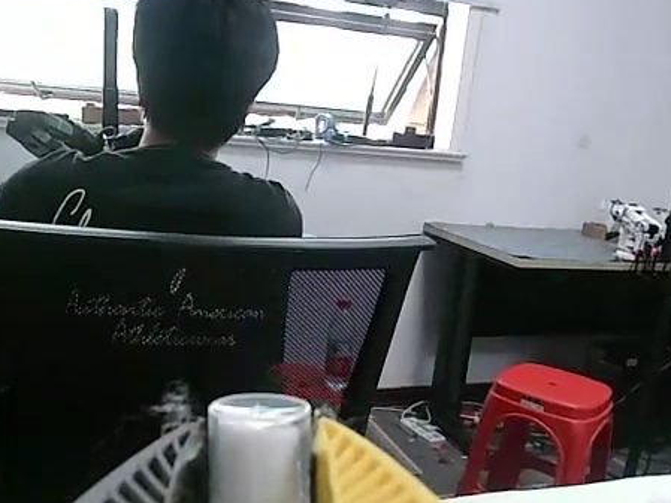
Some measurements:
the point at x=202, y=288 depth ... 68 centimetres
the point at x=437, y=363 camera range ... 260 centimetres
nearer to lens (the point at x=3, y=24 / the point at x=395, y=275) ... the point at x=395, y=275
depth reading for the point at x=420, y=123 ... 249 centimetres
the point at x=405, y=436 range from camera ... 232 centimetres
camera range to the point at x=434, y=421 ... 247 centimetres
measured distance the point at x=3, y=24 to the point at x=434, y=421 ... 193 centimetres
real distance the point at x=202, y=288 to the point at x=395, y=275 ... 22 centimetres
